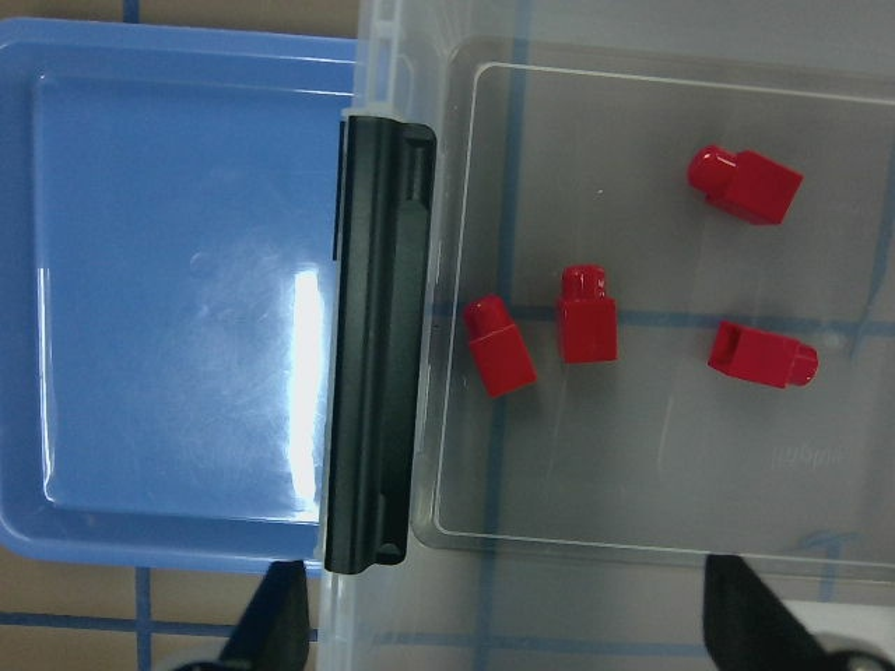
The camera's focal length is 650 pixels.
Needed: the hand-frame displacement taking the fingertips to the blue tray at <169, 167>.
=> Left by 190 millimeters, up by 136 millimeters, forward by 260 millimeters
